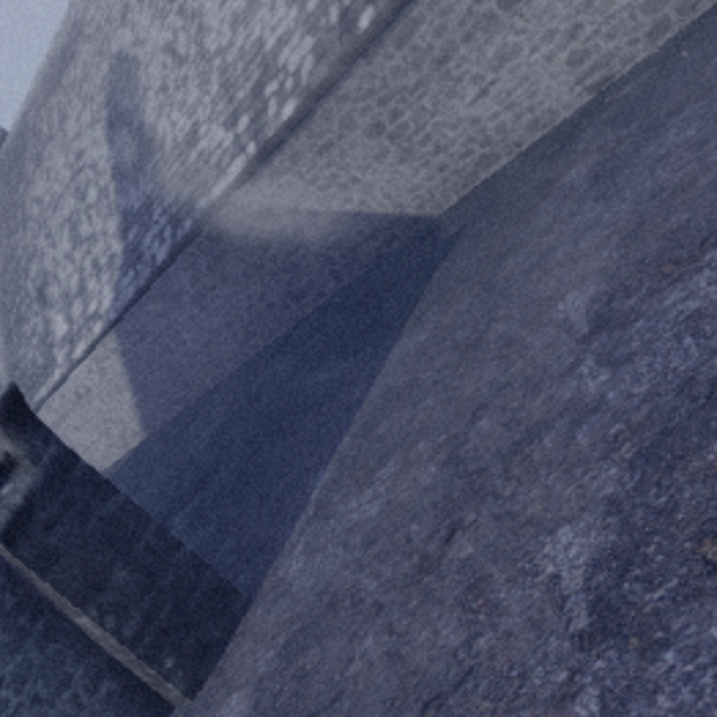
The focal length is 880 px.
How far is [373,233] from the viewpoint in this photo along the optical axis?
1624cm

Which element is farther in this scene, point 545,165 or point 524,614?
point 545,165

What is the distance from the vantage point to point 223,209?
675 inches

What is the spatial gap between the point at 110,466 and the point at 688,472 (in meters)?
21.7

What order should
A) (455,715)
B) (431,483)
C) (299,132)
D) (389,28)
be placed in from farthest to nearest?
1. (299,132)
2. (389,28)
3. (431,483)
4. (455,715)

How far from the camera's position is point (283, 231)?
16.9 metres

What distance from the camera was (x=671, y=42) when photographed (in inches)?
491

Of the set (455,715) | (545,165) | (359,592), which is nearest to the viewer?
(455,715)

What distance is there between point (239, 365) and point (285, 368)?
4250mm

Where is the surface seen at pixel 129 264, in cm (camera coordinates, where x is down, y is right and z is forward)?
(-214, -527, 1967)

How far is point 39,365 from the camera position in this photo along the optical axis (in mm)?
24217

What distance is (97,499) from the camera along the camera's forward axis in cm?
811

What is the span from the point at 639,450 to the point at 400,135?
9.79 m

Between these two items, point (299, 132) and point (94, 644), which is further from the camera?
point (299, 132)

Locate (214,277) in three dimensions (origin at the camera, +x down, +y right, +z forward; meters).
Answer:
(-1.66, -3.10, 18.40)

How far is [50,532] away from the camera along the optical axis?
7678mm

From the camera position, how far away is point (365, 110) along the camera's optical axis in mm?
14735

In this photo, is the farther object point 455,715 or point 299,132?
point 299,132

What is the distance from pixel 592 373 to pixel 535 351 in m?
1.14

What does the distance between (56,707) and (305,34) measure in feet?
37.2

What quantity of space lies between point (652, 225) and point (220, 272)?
11097 millimetres

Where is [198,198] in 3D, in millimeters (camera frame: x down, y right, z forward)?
(-3104, -3235, 17326)

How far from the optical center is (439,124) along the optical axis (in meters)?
14.5
